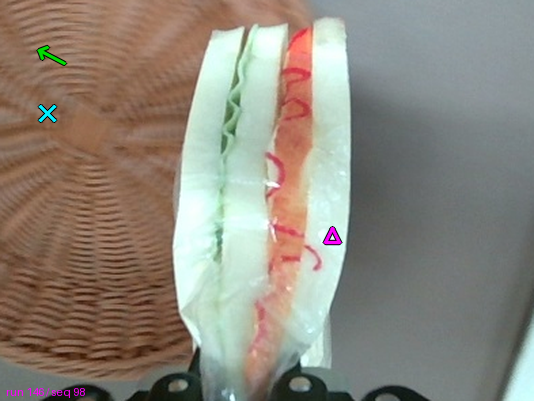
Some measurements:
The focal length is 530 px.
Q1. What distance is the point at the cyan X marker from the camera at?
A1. 326 millimetres

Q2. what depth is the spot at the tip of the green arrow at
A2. 313 millimetres

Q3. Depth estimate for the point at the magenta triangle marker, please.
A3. 134 millimetres

